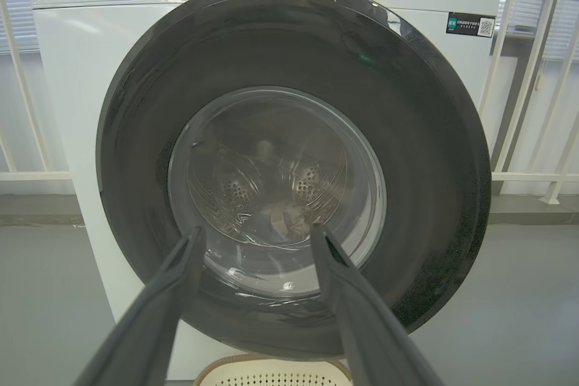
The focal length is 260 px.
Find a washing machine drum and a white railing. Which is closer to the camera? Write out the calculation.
Washing machine drum: at (221, 125), depth ≈ 35.8 cm
White railing: at (550, 178), depth ≈ 121.2 cm
Comparison: 35.8 < 121.2
Answer: washing machine drum
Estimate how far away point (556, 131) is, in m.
1.150
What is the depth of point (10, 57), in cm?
84.2
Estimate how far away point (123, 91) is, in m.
0.298
